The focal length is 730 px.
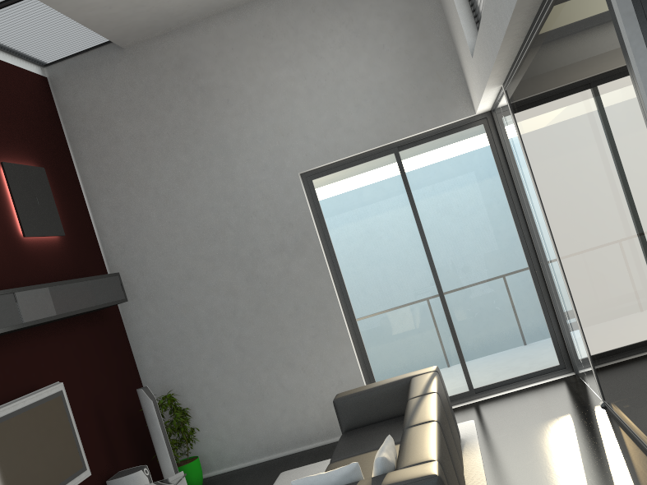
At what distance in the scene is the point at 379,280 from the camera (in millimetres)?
7378

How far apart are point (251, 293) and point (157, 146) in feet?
5.95

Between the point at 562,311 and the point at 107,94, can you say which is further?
the point at 107,94

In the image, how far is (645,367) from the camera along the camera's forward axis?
3.92 metres

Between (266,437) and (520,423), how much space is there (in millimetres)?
2713

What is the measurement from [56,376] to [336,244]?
2909 millimetres

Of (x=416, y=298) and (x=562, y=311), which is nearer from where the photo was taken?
(x=562, y=311)

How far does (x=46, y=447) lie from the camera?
5.43 meters

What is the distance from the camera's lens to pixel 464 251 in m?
7.27

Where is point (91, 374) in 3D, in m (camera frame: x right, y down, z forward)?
(-2.13, 1.22, 6.76)

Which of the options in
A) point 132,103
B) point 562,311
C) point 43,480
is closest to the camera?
point 43,480

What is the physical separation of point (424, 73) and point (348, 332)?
2685 millimetres

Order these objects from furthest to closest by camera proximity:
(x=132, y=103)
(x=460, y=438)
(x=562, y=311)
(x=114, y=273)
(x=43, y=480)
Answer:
1. (x=132, y=103)
2. (x=114, y=273)
3. (x=562, y=311)
4. (x=460, y=438)
5. (x=43, y=480)

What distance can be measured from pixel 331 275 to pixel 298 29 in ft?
8.22

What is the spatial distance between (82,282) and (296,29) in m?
3.22

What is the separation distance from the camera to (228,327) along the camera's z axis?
7524mm

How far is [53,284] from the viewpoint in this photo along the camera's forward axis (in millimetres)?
6025

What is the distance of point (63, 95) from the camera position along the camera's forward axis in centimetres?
773

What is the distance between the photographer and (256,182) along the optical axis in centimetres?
744

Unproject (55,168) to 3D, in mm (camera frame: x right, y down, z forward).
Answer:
(-2664, -732, 7316)

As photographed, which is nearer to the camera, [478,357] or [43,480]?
[43,480]

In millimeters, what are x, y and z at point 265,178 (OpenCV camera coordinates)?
(-584, -647, 7426)

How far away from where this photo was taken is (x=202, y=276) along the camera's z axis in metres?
7.55
